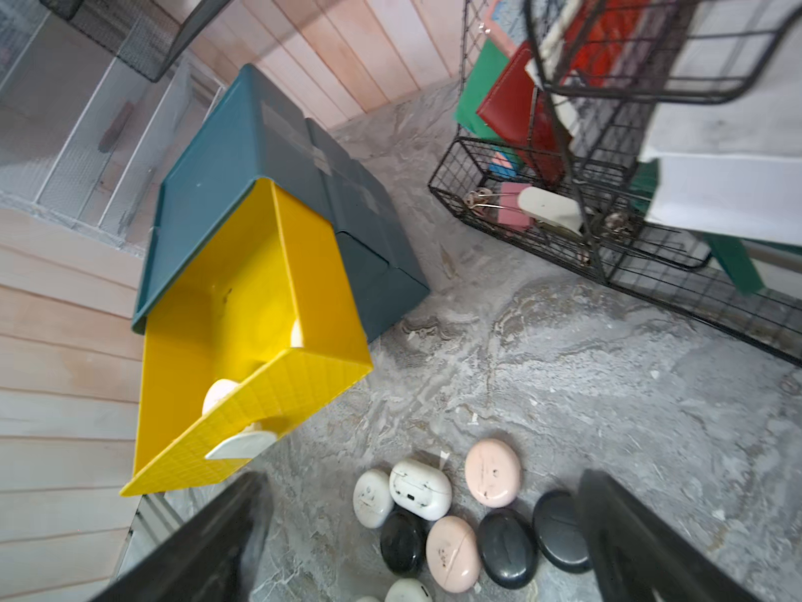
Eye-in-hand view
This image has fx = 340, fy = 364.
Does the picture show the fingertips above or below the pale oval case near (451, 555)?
above
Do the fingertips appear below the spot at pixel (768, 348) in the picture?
yes
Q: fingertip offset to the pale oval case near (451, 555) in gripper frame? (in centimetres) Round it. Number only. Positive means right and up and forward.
[2, -22, 10]
